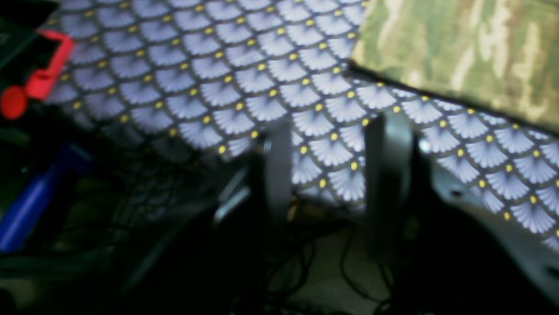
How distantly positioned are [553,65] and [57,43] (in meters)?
0.422

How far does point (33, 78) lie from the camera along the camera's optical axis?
0.972ft

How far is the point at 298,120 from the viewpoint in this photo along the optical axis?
268 millimetres

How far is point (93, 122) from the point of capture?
28.2cm

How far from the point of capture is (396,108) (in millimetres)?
266

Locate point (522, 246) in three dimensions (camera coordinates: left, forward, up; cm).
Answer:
(-4.7, 5.9, -1.7)

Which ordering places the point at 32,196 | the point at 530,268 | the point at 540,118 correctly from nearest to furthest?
the point at 530,268 < the point at 540,118 < the point at 32,196

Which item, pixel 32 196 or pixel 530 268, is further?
pixel 32 196

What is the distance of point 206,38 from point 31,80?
5.38 inches

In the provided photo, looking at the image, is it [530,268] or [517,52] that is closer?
[530,268]

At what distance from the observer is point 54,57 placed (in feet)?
0.989

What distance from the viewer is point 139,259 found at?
0.222 ft

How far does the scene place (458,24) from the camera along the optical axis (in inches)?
11.48

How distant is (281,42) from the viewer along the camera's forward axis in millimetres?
299

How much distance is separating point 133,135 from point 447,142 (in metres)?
0.241

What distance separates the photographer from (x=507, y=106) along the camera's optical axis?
254 millimetres

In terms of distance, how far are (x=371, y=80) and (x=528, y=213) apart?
0.159 meters

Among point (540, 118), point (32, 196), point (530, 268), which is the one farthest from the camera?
point (32, 196)

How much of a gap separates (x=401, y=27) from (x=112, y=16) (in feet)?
0.825

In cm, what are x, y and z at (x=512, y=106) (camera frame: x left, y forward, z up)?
(-19.2, 25.4, 4.2)

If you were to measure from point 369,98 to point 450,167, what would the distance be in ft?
0.275

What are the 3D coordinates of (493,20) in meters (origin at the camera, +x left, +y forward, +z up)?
(-0.198, 0.289, 0.128)

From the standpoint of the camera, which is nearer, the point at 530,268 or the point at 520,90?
the point at 530,268
